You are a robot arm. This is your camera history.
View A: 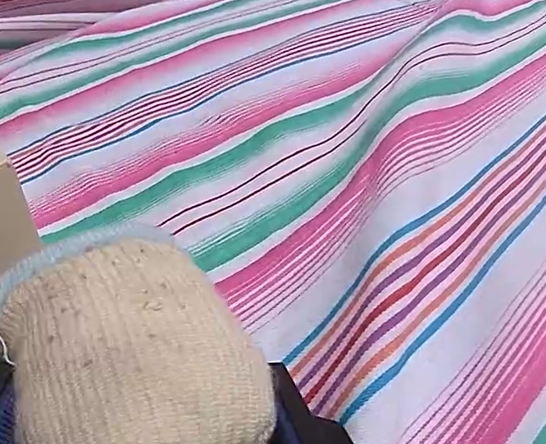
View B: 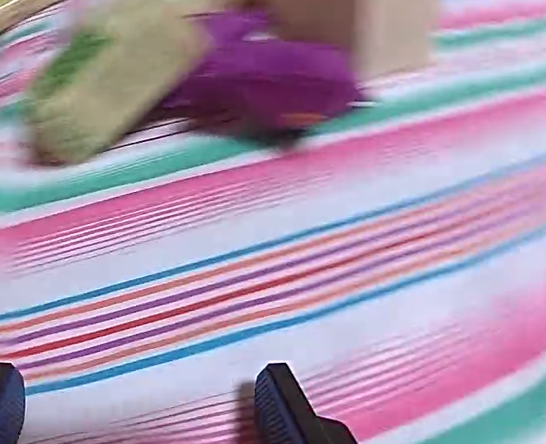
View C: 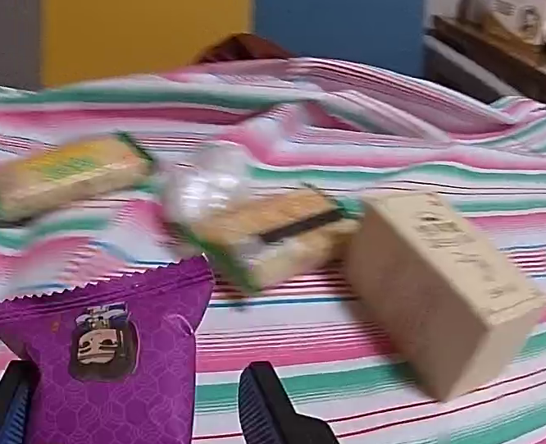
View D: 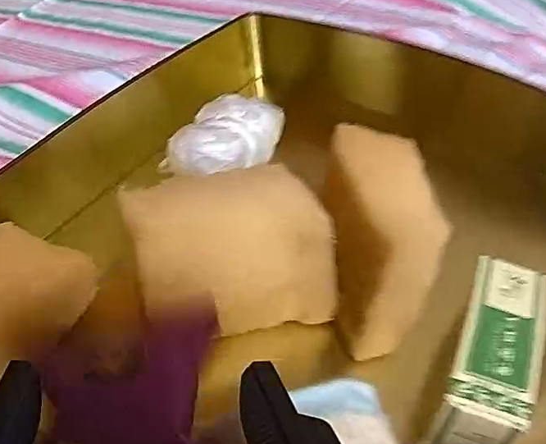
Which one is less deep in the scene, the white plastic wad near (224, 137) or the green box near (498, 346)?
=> The green box sits closer.
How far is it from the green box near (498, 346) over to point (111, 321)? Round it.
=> Around 6 in, point to point.
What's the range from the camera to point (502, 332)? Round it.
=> Roughly 6 in.
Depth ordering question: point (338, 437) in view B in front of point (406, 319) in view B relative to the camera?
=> yep
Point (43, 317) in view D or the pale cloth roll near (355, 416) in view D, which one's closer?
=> The pale cloth roll near (355, 416) in view D is the nearer one.
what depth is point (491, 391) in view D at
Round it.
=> I'd say 6 in.
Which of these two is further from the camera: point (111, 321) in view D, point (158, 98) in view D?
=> Point (158, 98) in view D is deeper.
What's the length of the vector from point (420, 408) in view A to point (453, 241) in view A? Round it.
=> Estimated: 3 in.
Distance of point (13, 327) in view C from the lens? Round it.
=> Roughly 4 in from the viewpoint.
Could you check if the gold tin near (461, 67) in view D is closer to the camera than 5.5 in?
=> nope
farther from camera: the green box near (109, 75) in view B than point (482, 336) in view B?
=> yep
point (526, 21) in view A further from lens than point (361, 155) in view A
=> yep
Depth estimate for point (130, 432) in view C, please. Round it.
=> Roughly 3 in from the viewpoint.
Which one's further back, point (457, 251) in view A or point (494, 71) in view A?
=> Point (494, 71) in view A lies farther out.
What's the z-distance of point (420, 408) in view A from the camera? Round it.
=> 5 in from the camera.
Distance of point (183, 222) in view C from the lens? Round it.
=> The depth is 10 in.
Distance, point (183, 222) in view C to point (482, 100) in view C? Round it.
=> It comes to 29 in.
